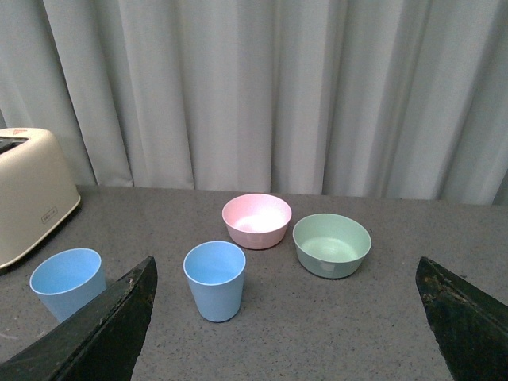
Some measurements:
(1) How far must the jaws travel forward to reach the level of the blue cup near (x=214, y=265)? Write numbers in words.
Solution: Twenty-six centimetres
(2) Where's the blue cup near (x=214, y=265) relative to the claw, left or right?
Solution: Left
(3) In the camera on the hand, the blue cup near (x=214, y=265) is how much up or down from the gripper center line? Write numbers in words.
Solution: Twenty-four centimetres down
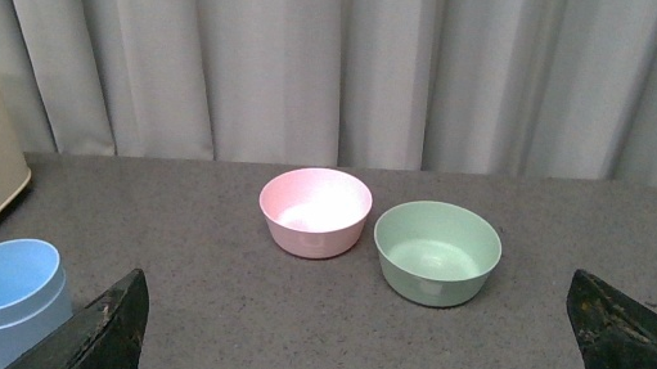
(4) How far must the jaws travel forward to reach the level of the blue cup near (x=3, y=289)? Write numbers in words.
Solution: Twenty-two centimetres
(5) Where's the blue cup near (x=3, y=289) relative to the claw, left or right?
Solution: Left
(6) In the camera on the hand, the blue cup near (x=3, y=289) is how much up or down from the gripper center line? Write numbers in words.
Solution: Twenty-one centimetres down
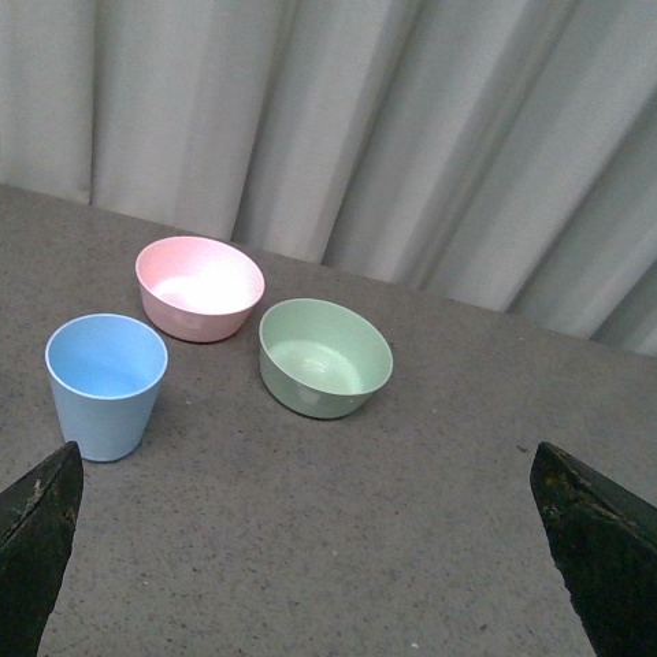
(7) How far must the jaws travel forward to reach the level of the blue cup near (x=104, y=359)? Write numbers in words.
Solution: Twenty-six centimetres
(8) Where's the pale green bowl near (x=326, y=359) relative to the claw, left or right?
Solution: Right
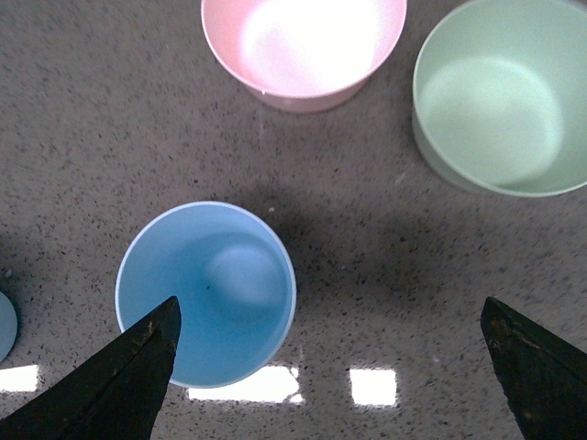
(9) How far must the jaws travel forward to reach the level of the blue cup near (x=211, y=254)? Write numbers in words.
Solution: Eleven centimetres
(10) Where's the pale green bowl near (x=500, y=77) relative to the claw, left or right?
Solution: Right
